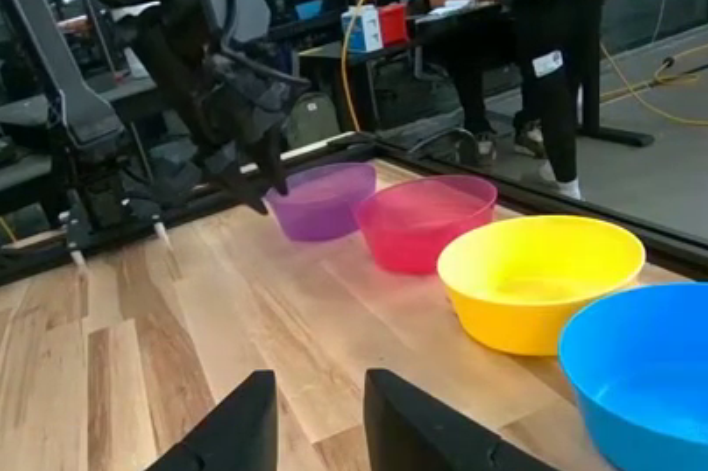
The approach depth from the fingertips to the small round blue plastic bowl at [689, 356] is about 17.8cm.
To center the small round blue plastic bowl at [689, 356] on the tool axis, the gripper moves 21.1cm right and 8.1cm down.
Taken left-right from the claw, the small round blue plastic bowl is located 21.1cm right.
